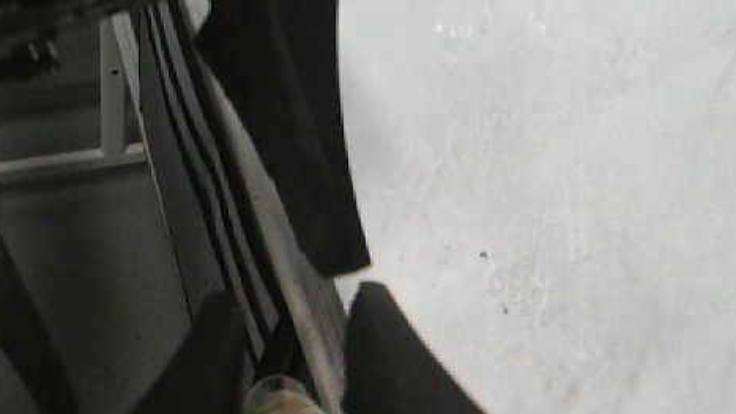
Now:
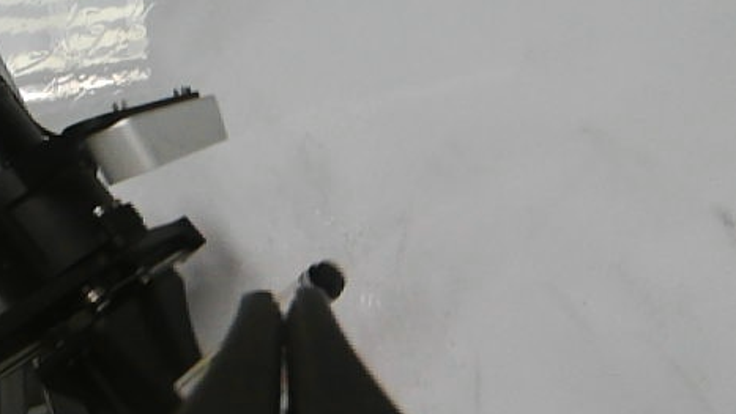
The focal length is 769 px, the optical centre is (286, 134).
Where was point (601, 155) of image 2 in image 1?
out of view
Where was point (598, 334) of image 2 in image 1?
out of view
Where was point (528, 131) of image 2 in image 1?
out of view
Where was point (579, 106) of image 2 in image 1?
out of view
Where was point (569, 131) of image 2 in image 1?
out of view
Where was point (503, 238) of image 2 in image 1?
out of view
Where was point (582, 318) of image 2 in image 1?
out of view
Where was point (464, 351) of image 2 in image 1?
out of view
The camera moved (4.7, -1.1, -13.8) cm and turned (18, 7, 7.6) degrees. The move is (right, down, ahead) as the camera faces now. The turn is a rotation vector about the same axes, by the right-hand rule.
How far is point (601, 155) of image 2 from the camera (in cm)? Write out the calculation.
In image 1: out of view, so can't triangulate
Depth by eye: about 34.2 cm
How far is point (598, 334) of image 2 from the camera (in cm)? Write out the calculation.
In image 1: out of view, so can't triangulate
Depth by eye: about 30.8 cm
